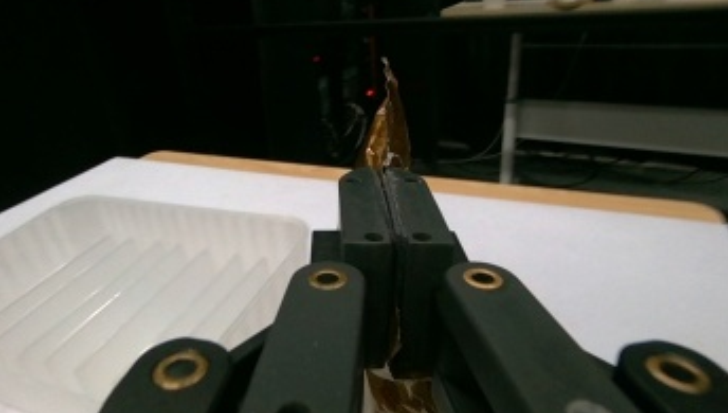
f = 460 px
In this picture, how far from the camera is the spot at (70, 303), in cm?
Approx. 34.4 cm
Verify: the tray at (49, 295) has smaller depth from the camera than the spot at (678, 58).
Yes
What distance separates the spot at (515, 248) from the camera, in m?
Approx. 0.423 m
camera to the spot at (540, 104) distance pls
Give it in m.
Approx. 1.658 m
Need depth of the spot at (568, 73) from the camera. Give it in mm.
Approx. 1782 mm
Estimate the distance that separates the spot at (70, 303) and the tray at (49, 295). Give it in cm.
Approx. 1.7 cm
